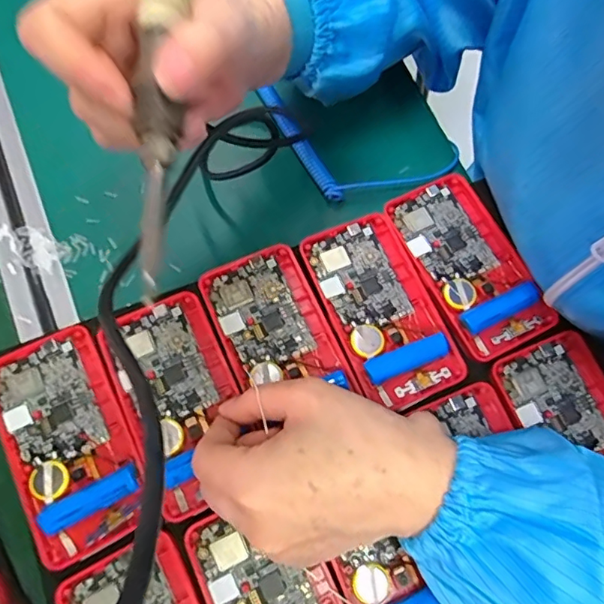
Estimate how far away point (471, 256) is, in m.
0.325
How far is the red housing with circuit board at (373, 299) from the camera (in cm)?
31.9
